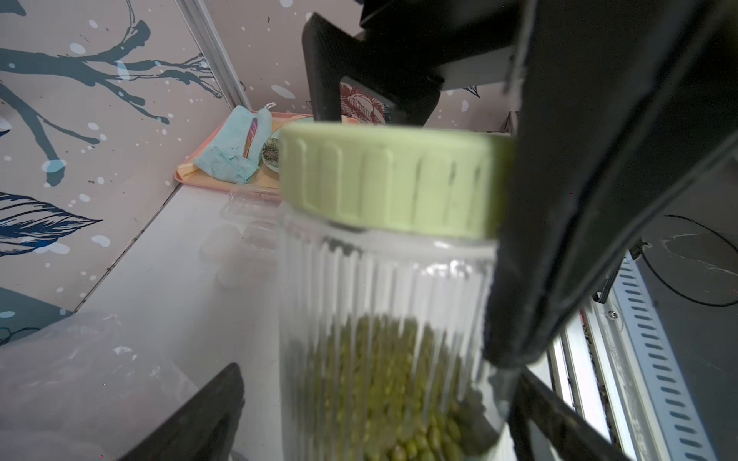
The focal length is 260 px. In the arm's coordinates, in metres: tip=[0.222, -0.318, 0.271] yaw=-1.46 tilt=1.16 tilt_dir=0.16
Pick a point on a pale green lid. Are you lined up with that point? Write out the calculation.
Pale green lid: pixel (391, 176)
Going straight down, the gripper lands at: (394, 428)
Gap right in the picture ≈ 0.013 m
Gap up in the picture ≈ 0.012 m
Picture right, in the arm's axes = (cos(yaw), sin(yaw)) = (cos(-1.46), sin(-1.46)) = (0.111, -0.994)
Picture up, in the arm's axes = (-sin(yaw), cos(yaw)) = (0.994, 0.111)
Move = gap right · picture right + gap up · picture up = 0.013 · (0.111, -0.994) + 0.012 · (0.994, 0.111) = (0.013, -0.012) m
New position = tip + move = (0.222, -0.318) + (0.013, -0.012) = (0.235, -0.330) m
Length of the move = √(0.013² + (-0.012)²) = 0.018 m
Lined up (within 0.02 m)? 0.018 < 0.02, so yes
